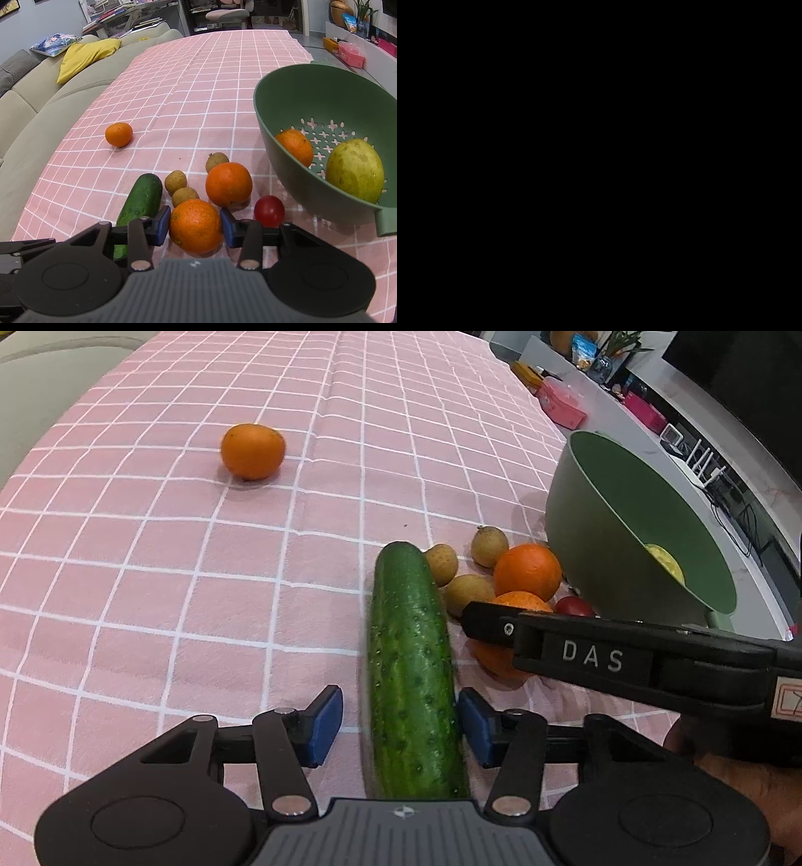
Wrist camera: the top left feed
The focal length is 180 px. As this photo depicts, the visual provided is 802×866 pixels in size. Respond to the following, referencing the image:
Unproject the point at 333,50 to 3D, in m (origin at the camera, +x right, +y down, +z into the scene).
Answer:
(1.468, -1.251, 1.279)

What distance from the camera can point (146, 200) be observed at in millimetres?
157

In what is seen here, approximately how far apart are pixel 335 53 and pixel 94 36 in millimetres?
2436

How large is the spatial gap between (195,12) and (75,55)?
1.812 m

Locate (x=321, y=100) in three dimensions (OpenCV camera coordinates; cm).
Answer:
(16.9, -9.1, 19.8)

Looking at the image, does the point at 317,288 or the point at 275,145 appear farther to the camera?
the point at 275,145

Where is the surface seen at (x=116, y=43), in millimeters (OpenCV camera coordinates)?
(-578, -879, 1021)

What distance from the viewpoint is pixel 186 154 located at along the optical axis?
0.238 metres

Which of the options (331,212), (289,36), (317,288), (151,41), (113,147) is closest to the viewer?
(317,288)

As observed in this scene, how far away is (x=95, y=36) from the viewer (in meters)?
1.325

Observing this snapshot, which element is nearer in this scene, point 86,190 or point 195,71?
point 86,190

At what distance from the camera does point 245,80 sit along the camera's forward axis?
329mm

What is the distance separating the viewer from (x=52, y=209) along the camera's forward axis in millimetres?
236

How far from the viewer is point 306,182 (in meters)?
0.104

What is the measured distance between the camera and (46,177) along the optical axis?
0.301 m

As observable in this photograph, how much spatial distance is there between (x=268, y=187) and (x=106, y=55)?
3.938ft

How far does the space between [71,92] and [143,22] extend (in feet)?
3.296

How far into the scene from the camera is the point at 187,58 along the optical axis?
1.589 feet

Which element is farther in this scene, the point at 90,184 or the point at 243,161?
the point at 90,184

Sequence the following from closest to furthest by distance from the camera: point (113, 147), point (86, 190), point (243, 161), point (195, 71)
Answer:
1. point (243, 161)
2. point (86, 190)
3. point (113, 147)
4. point (195, 71)

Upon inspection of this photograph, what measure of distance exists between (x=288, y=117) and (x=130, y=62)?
757 millimetres

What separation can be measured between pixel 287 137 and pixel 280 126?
46 mm

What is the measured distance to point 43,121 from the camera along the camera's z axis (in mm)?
547
